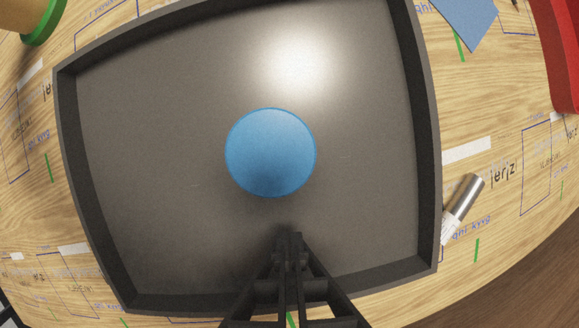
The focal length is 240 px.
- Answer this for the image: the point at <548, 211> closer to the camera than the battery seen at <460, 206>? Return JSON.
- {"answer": false}
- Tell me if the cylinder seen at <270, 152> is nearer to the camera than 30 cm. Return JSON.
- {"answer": true}
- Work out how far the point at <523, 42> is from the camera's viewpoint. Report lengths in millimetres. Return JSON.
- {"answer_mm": 163}
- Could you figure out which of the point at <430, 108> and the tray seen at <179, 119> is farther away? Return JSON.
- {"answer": "tray seen at <179, 119>"}
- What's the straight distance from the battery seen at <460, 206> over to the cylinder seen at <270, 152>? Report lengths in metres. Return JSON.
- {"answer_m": 0.171}
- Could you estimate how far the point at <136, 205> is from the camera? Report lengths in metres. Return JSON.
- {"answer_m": 0.182}
